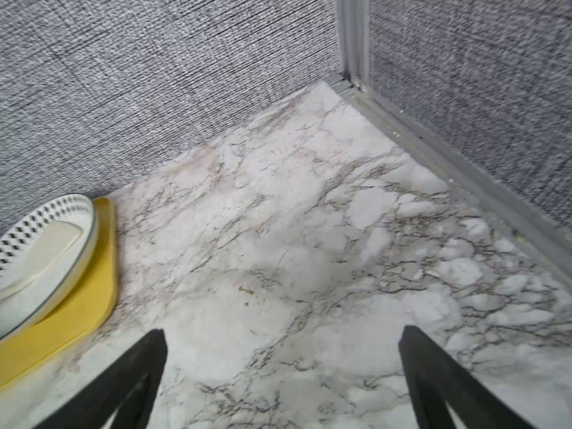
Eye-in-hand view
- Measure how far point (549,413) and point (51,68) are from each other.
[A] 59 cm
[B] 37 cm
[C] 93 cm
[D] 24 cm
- A
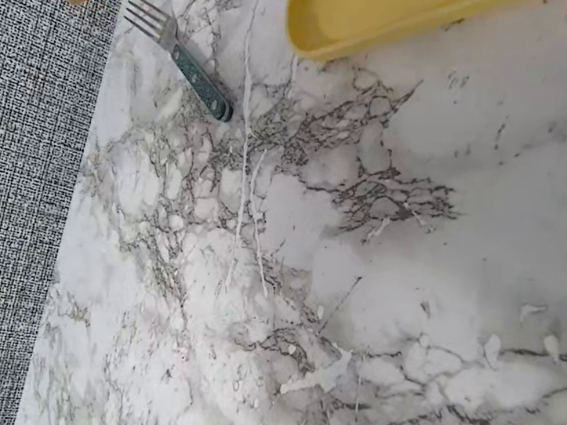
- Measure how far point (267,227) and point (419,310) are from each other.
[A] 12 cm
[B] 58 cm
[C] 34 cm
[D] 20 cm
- A
